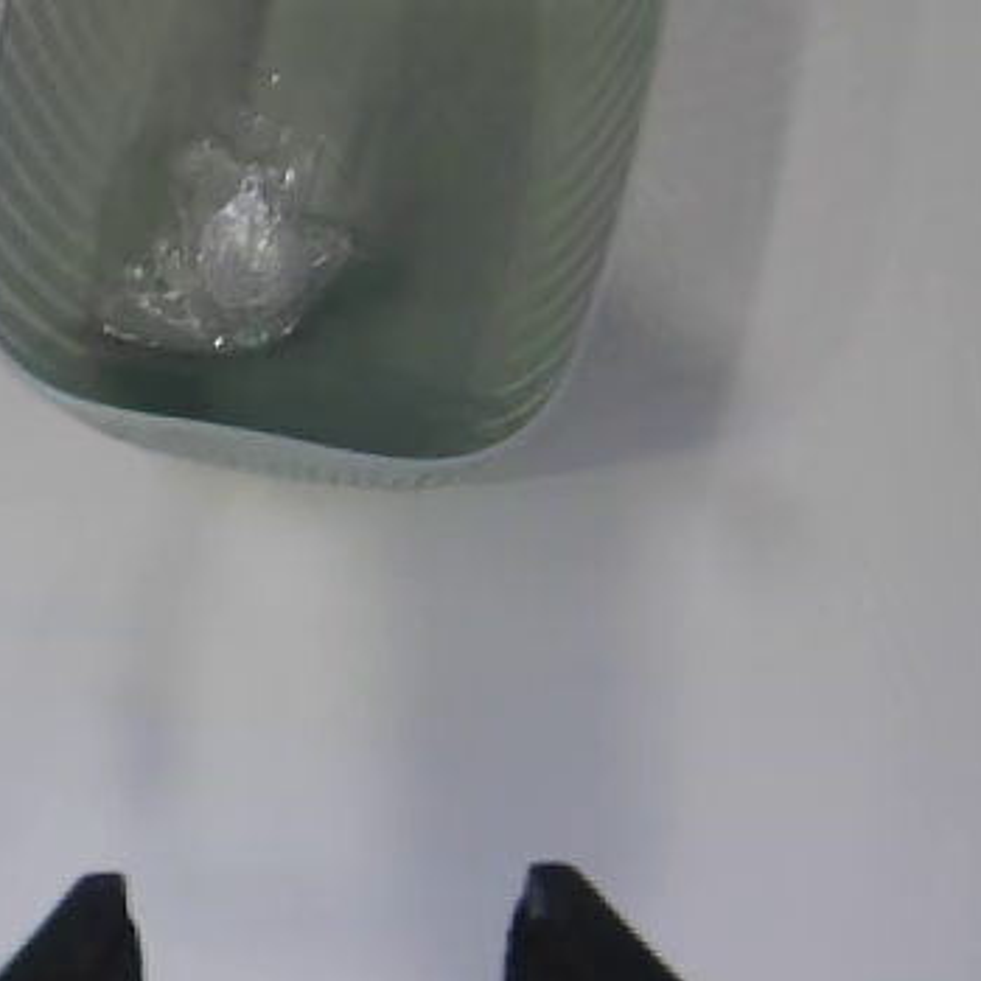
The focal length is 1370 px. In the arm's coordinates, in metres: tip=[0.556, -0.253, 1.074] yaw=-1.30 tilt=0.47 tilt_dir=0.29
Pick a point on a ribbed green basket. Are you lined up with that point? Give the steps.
Ribbed green basket: pixel (477, 124)
Where the gripper would land: (308, 742)
Gap right in the image ≈ 0.052 m
Gap up in the image ≈ 0.187 m
Image right, in the arm's axes = (cos(yaw), sin(yaw)) = (cos(-1.30), sin(-1.30)) = (0.267, -0.964)
Image up, in the arm's axes = (-sin(yaw), cos(yaw)) = (0.964, 0.267)
Move = gap right × image right + gap up × image up = 0.052 × (0.267, -0.964) + 0.187 × (0.964, 0.267) = (0.194, 0.000) m
Goal = tip + move = (0.556, -0.253) + (0.194, 0.000) = (0.750, -0.253) m
Length of the move = √(0.194² + 0.000²) = 0.194 m
Lined up (within 0.02 m)? 0.194 ≥ 0.02, so no
